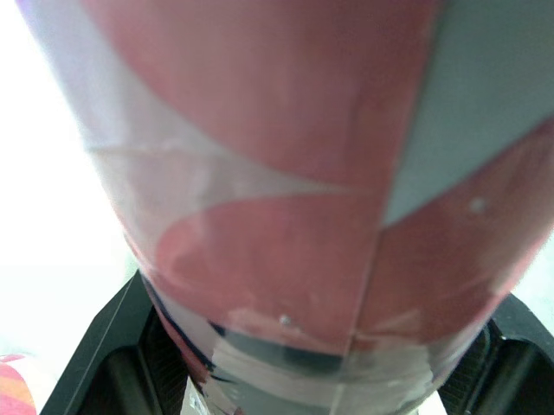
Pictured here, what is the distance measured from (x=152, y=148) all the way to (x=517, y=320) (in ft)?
0.23

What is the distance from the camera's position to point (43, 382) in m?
0.15

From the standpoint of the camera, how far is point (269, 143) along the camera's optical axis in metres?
0.04

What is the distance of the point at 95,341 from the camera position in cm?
6.2

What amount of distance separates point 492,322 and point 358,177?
0.135ft

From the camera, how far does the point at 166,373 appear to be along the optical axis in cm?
6.9

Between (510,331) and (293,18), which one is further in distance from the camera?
(510,331)

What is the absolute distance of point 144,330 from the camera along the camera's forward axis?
63 millimetres

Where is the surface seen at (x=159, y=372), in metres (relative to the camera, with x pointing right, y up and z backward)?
(-0.023, -0.032, -0.067)

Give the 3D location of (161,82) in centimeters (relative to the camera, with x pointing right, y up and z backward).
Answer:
(-1.6, 1.7, -4.5)

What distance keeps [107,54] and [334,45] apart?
31 mm

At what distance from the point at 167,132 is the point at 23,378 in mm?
160

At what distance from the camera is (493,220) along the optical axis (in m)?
0.05

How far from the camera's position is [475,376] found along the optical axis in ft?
0.21

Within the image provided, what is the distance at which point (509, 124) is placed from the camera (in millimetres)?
45

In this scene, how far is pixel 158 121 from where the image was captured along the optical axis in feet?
0.16

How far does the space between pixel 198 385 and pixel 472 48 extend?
2.94 inches

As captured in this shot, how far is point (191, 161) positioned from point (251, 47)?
0.058ft

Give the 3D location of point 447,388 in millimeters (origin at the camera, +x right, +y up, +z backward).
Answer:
(36, -39, -72)
